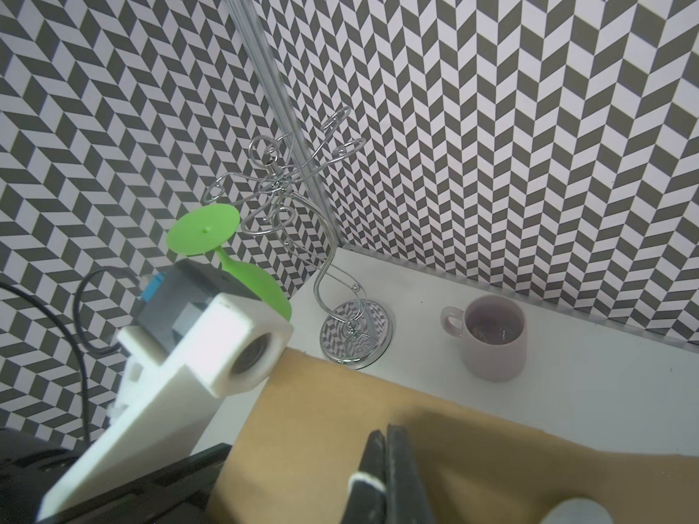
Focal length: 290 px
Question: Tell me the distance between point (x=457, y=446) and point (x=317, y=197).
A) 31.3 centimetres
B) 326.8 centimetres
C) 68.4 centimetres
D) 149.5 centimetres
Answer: C)

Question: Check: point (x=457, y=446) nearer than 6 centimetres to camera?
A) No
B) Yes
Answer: A)

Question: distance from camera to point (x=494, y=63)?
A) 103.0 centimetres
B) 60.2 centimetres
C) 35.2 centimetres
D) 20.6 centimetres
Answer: C)

